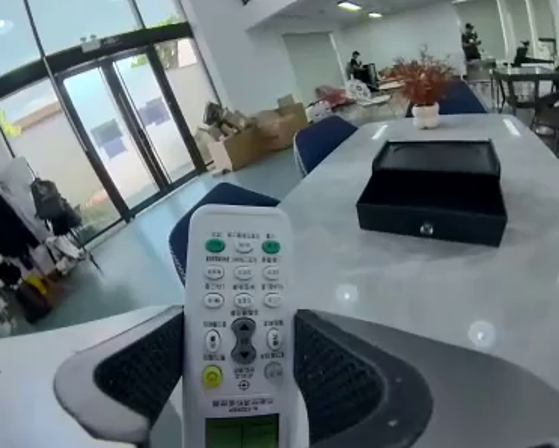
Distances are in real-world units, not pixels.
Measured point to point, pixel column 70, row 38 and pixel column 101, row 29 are 51 centimeters apart.
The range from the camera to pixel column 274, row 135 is 352 centimeters.
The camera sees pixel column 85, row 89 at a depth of 221 centimeters.
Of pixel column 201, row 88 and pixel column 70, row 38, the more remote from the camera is pixel column 201, row 88.
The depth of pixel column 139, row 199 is 330 centimeters.
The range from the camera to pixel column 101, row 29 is 202 centimeters.
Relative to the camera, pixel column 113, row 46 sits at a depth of 225 centimeters.
